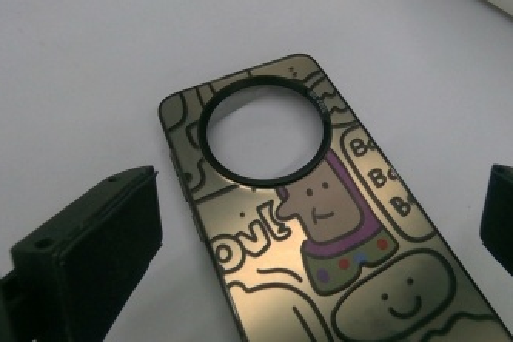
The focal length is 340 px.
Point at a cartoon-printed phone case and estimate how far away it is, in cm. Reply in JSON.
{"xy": [341, 270], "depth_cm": 11.4}
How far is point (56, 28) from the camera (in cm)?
18.6
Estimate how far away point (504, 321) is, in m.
0.12
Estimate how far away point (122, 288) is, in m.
0.07
